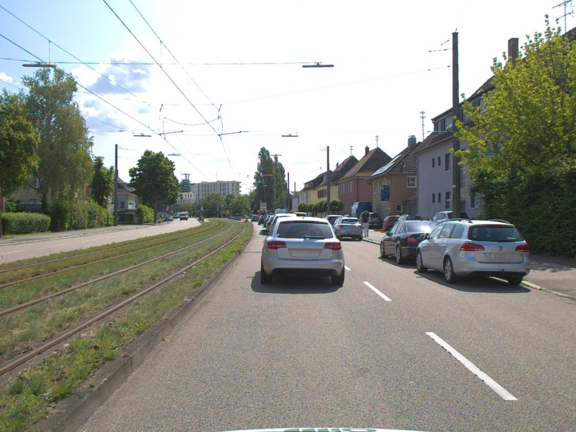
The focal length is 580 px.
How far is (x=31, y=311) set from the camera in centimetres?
831

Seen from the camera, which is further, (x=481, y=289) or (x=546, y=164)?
(x=546, y=164)

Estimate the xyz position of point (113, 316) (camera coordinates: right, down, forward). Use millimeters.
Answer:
(-2370, 1305, 7983)

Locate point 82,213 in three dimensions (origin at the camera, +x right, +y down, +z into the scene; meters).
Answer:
(-22.07, -0.24, 62.82)

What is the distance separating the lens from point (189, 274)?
1306 centimetres

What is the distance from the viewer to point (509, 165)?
2325 cm

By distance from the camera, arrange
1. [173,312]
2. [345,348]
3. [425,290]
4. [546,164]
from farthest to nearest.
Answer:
[546,164]
[425,290]
[173,312]
[345,348]

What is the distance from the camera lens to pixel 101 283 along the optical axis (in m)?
11.8

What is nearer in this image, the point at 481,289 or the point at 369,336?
the point at 369,336

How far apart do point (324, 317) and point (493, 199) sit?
782 inches

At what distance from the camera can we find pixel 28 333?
263 inches

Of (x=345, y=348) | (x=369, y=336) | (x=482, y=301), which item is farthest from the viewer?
(x=482, y=301)

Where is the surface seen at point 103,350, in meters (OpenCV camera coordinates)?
(-1.82, 1.27, 5.78)

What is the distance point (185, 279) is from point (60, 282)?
244 centimetres

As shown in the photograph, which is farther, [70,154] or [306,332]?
[70,154]

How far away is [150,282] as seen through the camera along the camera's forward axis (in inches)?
478

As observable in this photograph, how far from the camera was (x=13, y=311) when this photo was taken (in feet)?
28.1

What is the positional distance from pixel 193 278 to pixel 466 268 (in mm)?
6087

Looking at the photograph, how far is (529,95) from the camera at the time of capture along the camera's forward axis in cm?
2153

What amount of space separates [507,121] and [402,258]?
708cm

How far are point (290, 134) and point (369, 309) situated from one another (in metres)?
48.1

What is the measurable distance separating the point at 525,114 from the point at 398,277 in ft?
34.5

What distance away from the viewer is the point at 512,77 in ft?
70.7
